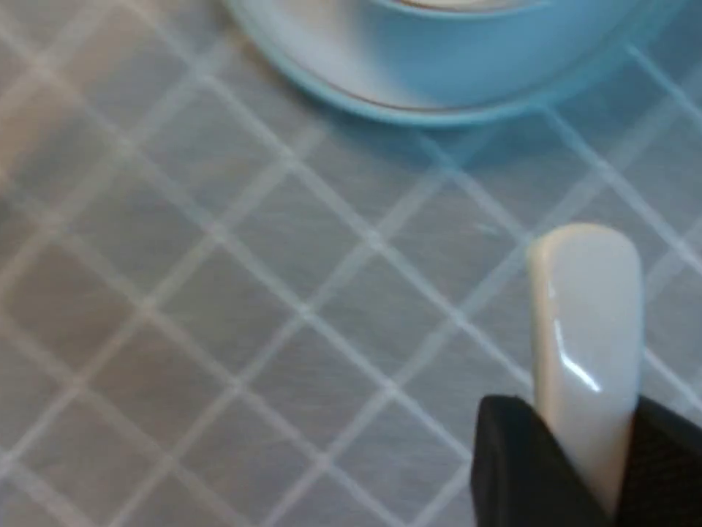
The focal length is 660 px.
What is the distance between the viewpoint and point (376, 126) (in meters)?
0.260

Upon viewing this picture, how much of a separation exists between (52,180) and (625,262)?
214 millimetres

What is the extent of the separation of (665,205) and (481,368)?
0.321ft

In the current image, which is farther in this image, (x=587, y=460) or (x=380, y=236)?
(x=380, y=236)

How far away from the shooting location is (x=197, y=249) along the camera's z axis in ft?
0.846

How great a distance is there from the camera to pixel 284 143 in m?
0.258

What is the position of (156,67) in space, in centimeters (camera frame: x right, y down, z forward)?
(-7.4, -7.5, 25.2)

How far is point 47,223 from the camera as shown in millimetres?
252

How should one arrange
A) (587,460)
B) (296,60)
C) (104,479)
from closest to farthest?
(587,460)
(296,60)
(104,479)

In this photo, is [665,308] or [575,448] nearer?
[575,448]

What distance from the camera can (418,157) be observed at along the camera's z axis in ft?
0.862

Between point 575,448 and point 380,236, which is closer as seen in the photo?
point 575,448

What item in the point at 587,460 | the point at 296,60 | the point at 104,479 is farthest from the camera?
the point at 104,479

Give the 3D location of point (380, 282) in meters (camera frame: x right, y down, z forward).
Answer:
(0.012, 0.008, 0.265)

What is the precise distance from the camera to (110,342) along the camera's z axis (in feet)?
0.844

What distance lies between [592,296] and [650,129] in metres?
0.188

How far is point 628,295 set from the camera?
111 millimetres

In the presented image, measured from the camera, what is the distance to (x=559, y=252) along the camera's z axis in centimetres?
11.1

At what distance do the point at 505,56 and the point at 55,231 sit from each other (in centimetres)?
18.1

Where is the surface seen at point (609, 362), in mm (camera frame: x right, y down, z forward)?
(41, 16, 106)

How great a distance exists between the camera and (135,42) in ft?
0.821

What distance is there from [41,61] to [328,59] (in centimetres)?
10.9
